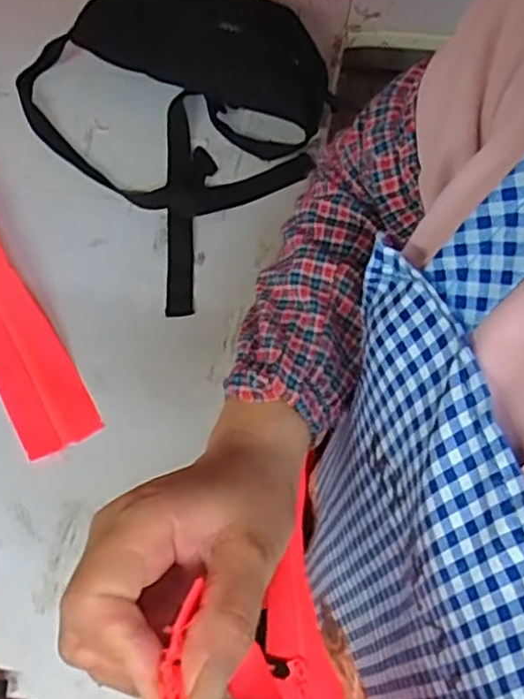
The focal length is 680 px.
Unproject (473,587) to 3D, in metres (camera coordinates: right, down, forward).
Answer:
(0.071, 0.080, 0.234)

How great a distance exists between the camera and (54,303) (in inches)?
23.43

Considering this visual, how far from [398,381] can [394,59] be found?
55.5cm

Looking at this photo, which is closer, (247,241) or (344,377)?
(344,377)

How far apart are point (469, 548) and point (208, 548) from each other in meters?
0.095

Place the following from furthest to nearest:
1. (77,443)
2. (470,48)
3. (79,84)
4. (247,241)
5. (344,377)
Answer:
(79,84)
(247,241)
(77,443)
(344,377)
(470,48)

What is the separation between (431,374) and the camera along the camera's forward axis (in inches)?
10.06

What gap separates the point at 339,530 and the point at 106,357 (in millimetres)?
274

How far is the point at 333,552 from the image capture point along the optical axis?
0.387 m

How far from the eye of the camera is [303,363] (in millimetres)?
341

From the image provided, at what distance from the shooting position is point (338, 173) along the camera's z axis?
0.388m

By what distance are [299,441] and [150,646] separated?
0.400ft

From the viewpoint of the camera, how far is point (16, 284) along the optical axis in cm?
60.1

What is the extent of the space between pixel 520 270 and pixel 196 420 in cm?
36.8

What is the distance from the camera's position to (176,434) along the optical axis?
1.807 ft

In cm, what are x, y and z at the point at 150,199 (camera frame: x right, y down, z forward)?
(-10.3, -13.9, 62.2)

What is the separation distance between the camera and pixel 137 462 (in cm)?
54.1

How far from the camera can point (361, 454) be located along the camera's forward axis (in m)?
0.320

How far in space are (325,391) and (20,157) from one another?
466 mm

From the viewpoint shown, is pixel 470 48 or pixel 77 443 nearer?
pixel 470 48

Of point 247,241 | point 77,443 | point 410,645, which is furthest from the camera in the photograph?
point 247,241

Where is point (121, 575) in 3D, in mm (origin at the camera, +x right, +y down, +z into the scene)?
(-47, 76, 235)

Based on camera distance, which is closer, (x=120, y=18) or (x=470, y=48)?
(x=470, y=48)
